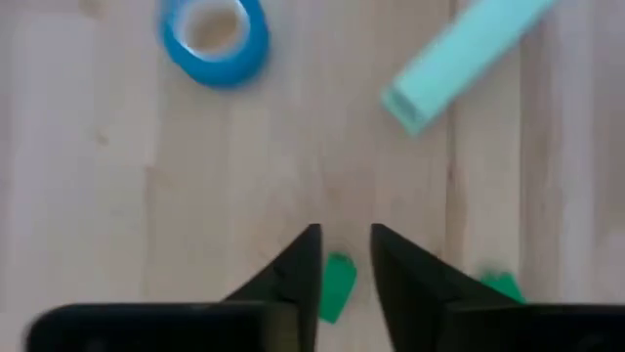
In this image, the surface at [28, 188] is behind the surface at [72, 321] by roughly 162 mm.
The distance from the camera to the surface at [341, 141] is 197 mm.
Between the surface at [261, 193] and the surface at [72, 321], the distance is 161 mm.
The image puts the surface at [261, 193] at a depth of 197 mm.
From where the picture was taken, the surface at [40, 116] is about 198 mm away.
